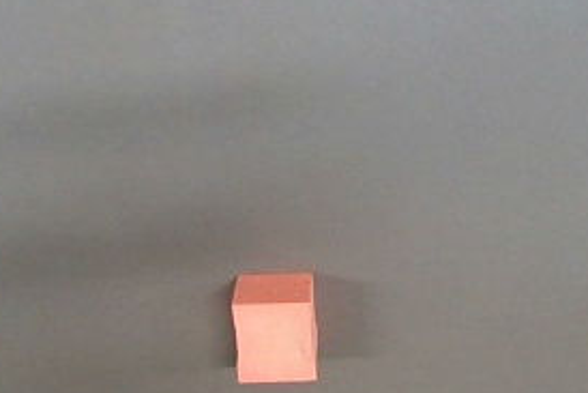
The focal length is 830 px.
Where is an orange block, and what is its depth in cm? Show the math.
Position in the image: (277, 329)
Edge pixels: (272, 274), (276, 384)
Apparent size = sqrt((276 - 272)^2 + (384 - 274)^2) = 110 px
Actual size: about 8.2 cm
Depth = focal length * actual size / apparent size = 830 * 8.2 / 110 = 61.9 cm
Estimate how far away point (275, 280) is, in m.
0.65
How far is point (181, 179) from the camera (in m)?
0.65
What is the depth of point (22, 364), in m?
0.69
